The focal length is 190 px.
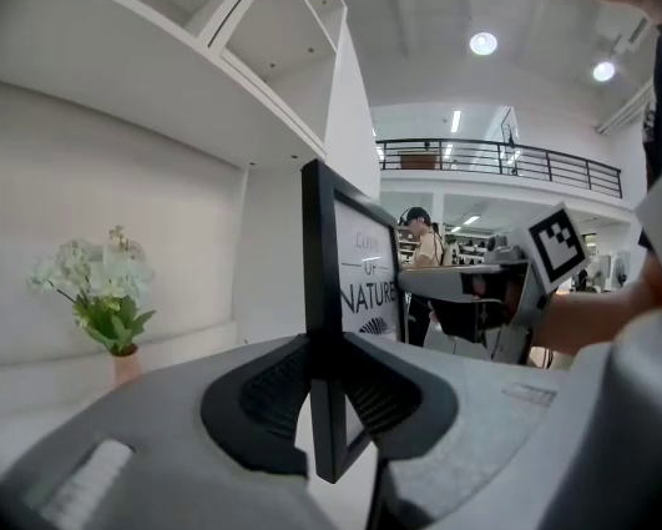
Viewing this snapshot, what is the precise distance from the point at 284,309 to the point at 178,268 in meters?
0.25

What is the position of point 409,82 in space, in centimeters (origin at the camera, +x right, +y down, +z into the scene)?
(182.6, -405.9, 293.2)

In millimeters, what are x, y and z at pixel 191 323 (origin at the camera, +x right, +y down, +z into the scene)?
(-331, 148, 386)

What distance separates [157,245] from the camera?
29.5 cm

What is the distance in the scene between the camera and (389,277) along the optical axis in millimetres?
171

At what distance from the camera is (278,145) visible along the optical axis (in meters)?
0.30

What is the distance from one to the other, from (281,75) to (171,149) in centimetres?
38.2

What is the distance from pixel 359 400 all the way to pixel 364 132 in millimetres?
1834

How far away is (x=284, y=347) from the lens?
0.09 m

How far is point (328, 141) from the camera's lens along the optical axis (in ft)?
1.15

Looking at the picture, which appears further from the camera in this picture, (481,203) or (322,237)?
(481,203)

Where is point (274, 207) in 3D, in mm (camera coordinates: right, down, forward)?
(-133, -134, 420)

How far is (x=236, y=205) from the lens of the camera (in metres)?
0.46

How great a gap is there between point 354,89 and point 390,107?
4.03 meters

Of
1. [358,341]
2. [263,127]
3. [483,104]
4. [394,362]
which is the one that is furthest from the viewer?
[483,104]

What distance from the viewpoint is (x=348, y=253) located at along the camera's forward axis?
0.13m

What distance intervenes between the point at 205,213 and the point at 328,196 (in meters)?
0.40

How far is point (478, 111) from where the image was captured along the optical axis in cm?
290.9

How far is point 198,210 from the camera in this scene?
1.197ft

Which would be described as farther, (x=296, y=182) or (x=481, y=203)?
(x=481, y=203)

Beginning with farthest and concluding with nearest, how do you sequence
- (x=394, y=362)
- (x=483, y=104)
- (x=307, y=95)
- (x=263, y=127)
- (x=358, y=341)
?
(x=483, y=104) → (x=307, y=95) → (x=263, y=127) → (x=358, y=341) → (x=394, y=362)

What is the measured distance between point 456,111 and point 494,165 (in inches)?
62.06

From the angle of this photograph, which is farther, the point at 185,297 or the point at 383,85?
the point at 383,85
